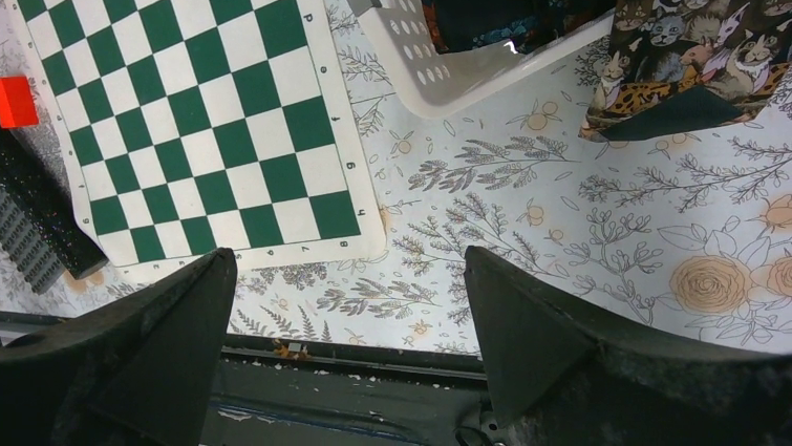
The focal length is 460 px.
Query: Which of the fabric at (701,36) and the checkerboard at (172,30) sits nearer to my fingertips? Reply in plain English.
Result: Relative to the fingertips, the closer of the fabric at (701,36) and the checkerboard is the fabric.
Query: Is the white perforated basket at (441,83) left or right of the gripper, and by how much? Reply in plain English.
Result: The side-to-side move that centers the gripper on the white perforated basket is 5.1 cm right.
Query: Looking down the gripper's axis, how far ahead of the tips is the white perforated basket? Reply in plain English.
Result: Counting only the direction the gripper points, the white perforated basket is ahead of the jaw tips by 13.3 cm.
